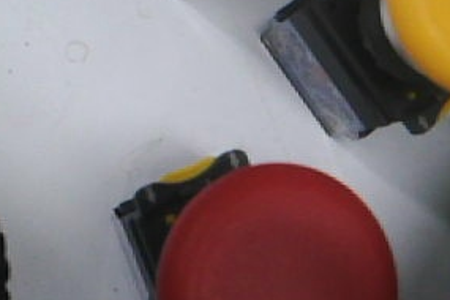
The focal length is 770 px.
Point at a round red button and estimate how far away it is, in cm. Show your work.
Pixel: (275, 270)
Opposite edges: (158, 293), (395, 293)
Span in pixels = 395 - 158 = 237 px
Actual span ≈ 3.7 cm
Depth = focal length · actual span / span in pixels = 770 · 3.7 / 237 = 12.0 cm
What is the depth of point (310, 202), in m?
0.121
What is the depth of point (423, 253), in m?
0.206
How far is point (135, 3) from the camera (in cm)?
19.5
